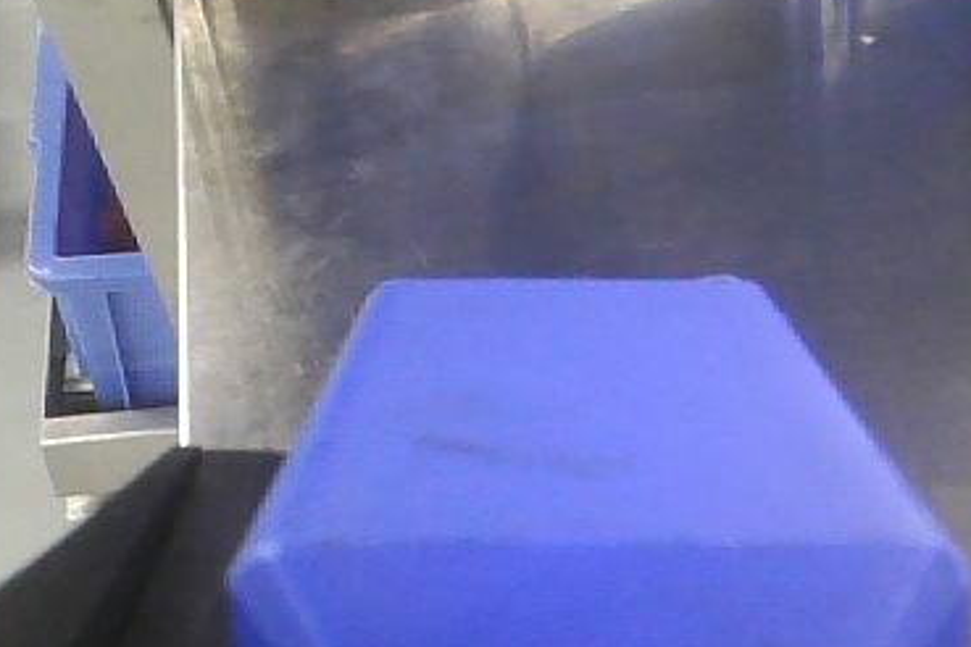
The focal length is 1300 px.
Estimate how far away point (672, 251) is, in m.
0.427
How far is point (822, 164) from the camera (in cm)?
45.4
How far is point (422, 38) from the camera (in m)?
0.491
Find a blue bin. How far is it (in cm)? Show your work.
Pixel: (603, 614)
Endpoints: (235, 624), (967, 624)
Span in pixels = 967 − 235 = 732 px
True span ≈ 4.2 cm
Distance from the camera = focal length × true span / span in pixels = 1300 × 4.2 / 732 = 7.5 cm
